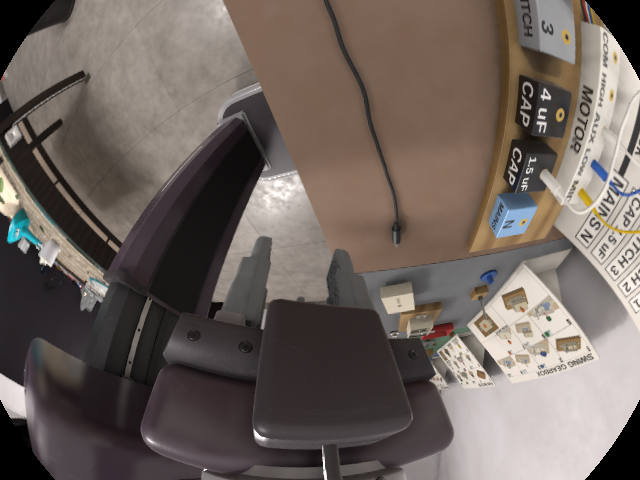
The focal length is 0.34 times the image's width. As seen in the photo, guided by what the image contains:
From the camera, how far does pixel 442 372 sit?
1189mm

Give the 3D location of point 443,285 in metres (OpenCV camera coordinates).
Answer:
(0.248, 0.091, 0.377)

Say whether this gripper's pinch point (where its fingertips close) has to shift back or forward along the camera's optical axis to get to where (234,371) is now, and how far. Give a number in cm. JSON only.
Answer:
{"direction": "back", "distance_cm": 10.6}

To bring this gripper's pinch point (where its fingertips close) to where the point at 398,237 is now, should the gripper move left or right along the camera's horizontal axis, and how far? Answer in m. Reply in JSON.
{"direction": "right", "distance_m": 0.113}

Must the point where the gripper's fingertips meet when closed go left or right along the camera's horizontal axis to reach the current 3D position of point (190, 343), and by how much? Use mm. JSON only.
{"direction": "left", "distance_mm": 26}

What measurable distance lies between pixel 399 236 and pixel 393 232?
0.036ft

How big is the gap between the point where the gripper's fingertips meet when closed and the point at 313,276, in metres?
1.853

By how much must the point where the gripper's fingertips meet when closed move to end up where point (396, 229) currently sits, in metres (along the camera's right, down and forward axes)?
(0.107, -0.027, 0.093)

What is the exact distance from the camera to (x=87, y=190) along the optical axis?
3.905 feet

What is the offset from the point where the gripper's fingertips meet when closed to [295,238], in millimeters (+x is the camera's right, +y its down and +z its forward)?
(-164, -25, 1407)

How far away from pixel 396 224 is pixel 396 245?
0.043m

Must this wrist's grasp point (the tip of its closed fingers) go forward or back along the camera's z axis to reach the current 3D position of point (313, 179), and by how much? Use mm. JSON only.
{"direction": "forward", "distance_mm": 58}

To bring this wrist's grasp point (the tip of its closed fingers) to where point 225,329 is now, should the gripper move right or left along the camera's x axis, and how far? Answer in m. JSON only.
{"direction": "left", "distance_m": 0.017}

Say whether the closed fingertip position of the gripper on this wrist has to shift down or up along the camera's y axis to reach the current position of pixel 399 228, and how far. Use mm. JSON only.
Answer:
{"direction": "up", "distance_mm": 28}

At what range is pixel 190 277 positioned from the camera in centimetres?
38.9

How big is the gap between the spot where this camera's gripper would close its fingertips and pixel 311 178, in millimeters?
96

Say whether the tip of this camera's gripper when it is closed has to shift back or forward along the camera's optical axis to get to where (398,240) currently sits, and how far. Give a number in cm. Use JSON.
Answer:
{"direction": "forward", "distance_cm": 10.5}

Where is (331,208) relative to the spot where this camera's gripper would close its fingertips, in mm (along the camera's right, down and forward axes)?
(27, -50, 88)

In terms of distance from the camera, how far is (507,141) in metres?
0.134
